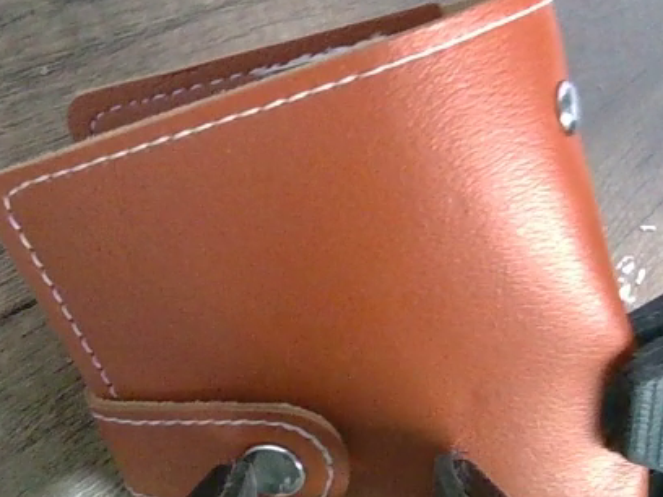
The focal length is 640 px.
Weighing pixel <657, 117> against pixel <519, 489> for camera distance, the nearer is pixel <519, 489>.
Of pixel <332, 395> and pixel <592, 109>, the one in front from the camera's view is pixel <332, 395>.
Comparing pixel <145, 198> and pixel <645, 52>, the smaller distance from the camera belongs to pixel <145, 198>.
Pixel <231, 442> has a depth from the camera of 9 cm.
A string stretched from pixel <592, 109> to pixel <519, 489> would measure 20 cm.
